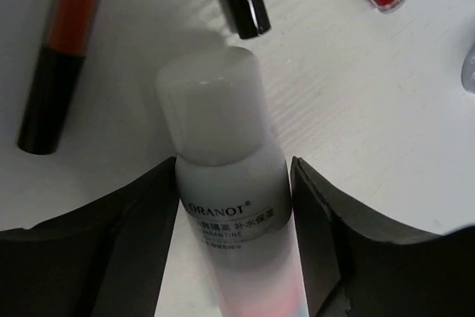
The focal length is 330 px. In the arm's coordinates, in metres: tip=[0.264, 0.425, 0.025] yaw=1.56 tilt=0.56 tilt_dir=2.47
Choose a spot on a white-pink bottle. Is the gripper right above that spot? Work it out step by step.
White-pink bottle: at (232, 199)
Spot straight below the gripper: (235, 164)
Offset right in the image ≈ -0.011 m
Offset up in the image ≈ 0.005 m, after correcting for the viewing angle (in raw pixels, the point is below the landing spot)
Image right, in the arm's axes = (cos(yaw), sin(yaw)) = (cos(1.56), sin(1.56)) = (0.011, 1.000)
Image up, in the arm's axes = (-sin(yaw), cos(yaw)) = (-1.000, 0.011)
Move = offset right × image right + offset up × image up = -0.011 × (0.011, 1.000) + 0.005 × (-1.000, 0.011) = (-0.005, -0.011) m
Goal = tip + move = (0.264, 0.425) + (-0.005, -0.011) = (0.259, 0.414) m
Distance to move = √((-0.005)² + (-0.011)²) = 0.012 m
Lined up (within 0.02 m)? 0.012 < 0.02, so yes
